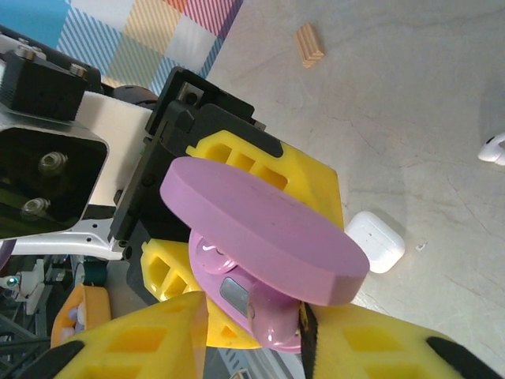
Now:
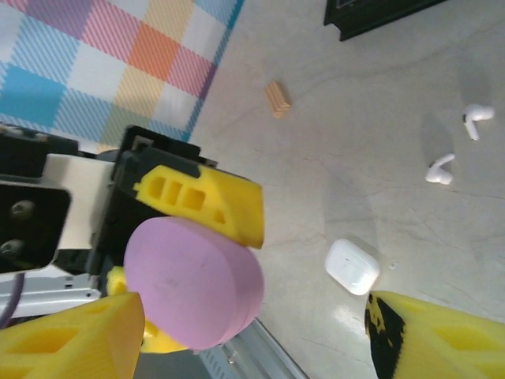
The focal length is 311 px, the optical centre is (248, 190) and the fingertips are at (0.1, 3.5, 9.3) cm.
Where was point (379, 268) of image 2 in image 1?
[404, 247]
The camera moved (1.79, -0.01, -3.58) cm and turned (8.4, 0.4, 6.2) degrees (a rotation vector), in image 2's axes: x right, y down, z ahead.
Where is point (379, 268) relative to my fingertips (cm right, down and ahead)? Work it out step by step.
In image 1: (404, 247)
Lens distortion: small
With the camera's turn undone = (404, 247) rotated by (-8.4, -0.4, -6.2) degrees = (415, 277)
Disparity in x = 415 - 379 = 36 px
Pixels from centre = 415 - 248 = 167 px
Depth = (focal length * move right - pixels from centre * move ahead) / disparity = (311 * 1.79 - 167 * (-3.58)) / 36 = (556.69 - (-597.86)) / 36 = 1154.55 / 36 = 32.1 cm
Right of the camera = (x - centre x) * depth / focal length = (379 - 248) * 32.1 / 311 = 13.5 cm
Down from the camera = (y - centre y) * depth / focal length = (268 - 190) * 32.1 / 311 = 8.1 cm
Offset = (right, down, depth) - fingertips = (13.5, 8.1, 32.1) - (0.1, 3.5, 9.3) = (13.4, 4.6, 22.8) cm
Between the fingers? no
